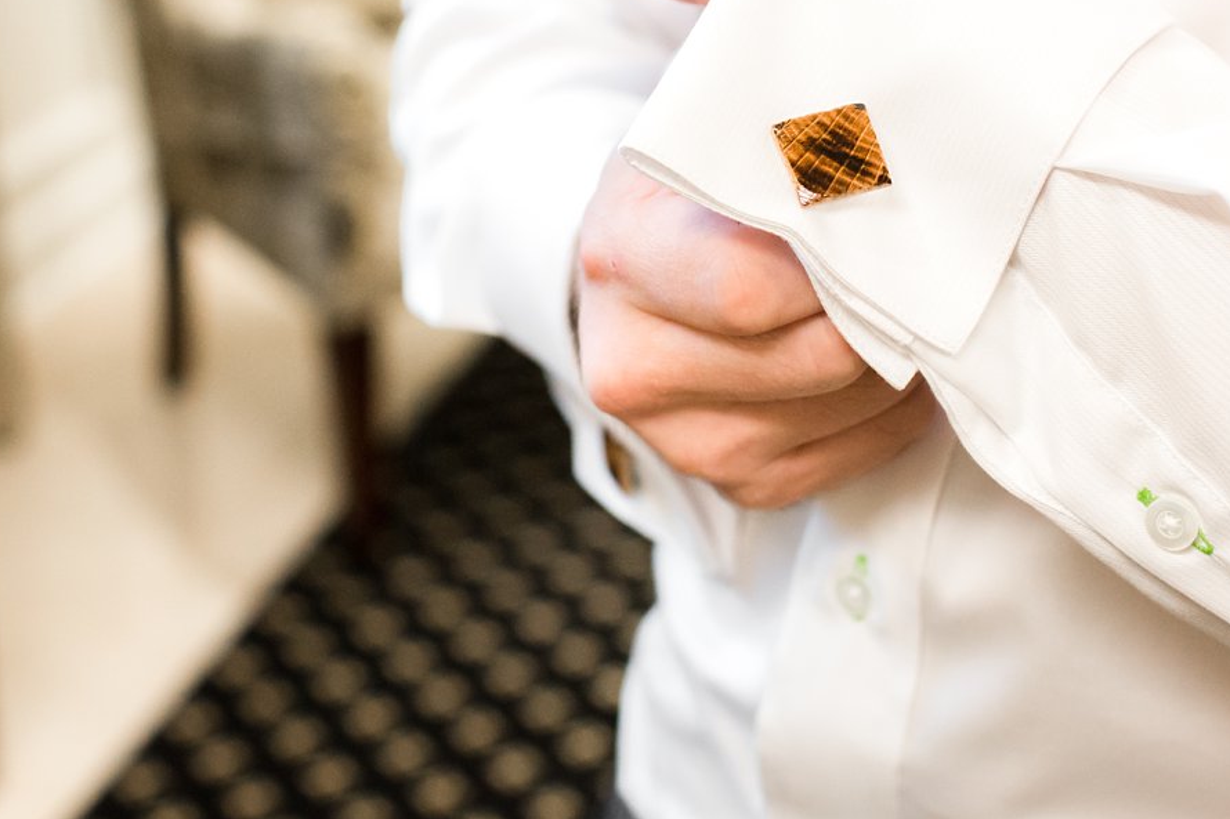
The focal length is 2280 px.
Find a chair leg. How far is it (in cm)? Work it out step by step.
Location: (357, 430)
Opposite edges: (348, 329), (368, 543)
Size in pixels = sqrt((368 - 348)**2 + (543 - 329)**2) = 215 px
Real size ~ 22.8 cm
Distance from the camera = focal length * real size / size in pixels = 2280 * 22.8 / 215 = 241.8 cm
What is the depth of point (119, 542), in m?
2.424
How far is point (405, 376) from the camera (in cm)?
281.4
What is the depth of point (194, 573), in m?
2.377
